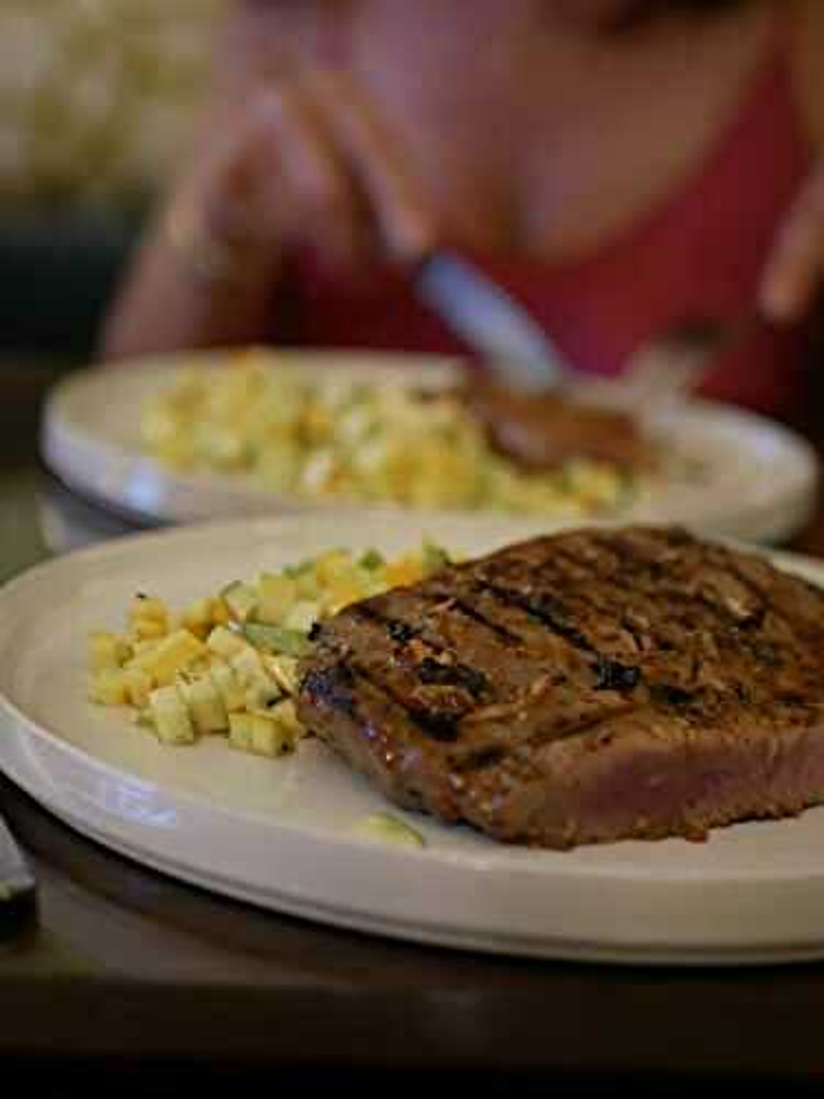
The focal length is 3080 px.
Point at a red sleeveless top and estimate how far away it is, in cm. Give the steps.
Location: (633, 264)
Opposite edges: (308, 343), (796, 194)
Size in pixels = sqrt((796 - 308)**2 + (343 - 194)**2) = 510 px
Actual size ~ 23.7 cm
Distance from the camera = focal length * actual size / size in pixels = 3080 * 23.7 / 510 = 143.1 cm
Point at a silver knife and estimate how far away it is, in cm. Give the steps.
Location: (491, 324)
Opposite edges: (425, 260), (559, 385)
Size in pixels = sqrt((559 - 425)**2 + (385 - 260)**2) = 183 px
Actual size ~ 8.0 cm
Distance from the camera = focal length * actual size / size in pixels = 3080 * 8.0 / 183 = 134.6 cm
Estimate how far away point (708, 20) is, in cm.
145.1
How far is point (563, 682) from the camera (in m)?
0.784
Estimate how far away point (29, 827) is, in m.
0.781
